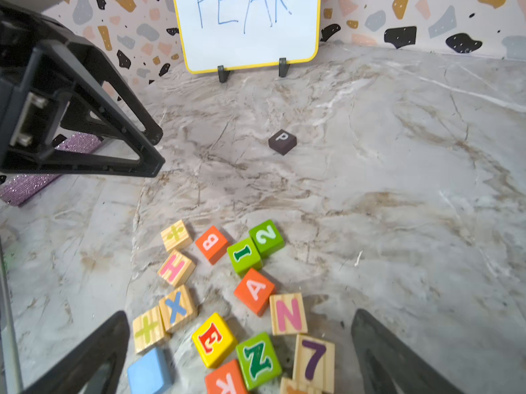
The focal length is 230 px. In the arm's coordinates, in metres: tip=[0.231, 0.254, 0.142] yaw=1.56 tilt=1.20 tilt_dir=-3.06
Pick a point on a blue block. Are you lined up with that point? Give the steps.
Blue block: pixel (148, 373)
Where the gripper would land if lowered straight down: (274, 362)
Offset right in the picture ≈ -0.110 m
Offset up in the picture ≈ -0.005 m
Picture right, in the arm's axes = (cos(yaw), sin(yaw)) = (cos(1.56), sin(1.56)) = (0.011, 1.000)
Picture up, in the arm's axes = (-sin(yaw), cos(yaw)) = (-1.000, 0.011)
Move = offset right × picture right + offset up × picture up = -0.110 × (0.011, 1.000) + (-0.005) × (-1.000, 0.011) = (0.004, -0.110) m
Target = tip + move = (0.231, 0.254) + (0.004, -0.110) = (0.235, 0.144) m
Distance to move = √(0.004² + (-0.110)²) = 0.110 m
Lined up (within 0.02 m)? 0.110 ≥ 0.02, so no
